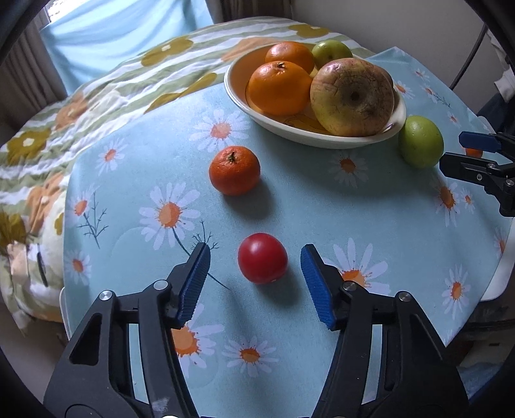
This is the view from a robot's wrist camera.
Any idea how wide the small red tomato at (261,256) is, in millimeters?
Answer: Around 30 mm
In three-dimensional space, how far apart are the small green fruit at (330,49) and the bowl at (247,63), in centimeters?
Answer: Around 10.2 cm
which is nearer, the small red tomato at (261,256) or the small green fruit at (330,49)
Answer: The small red tomato
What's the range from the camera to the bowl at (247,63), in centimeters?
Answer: Around 20.4 cm
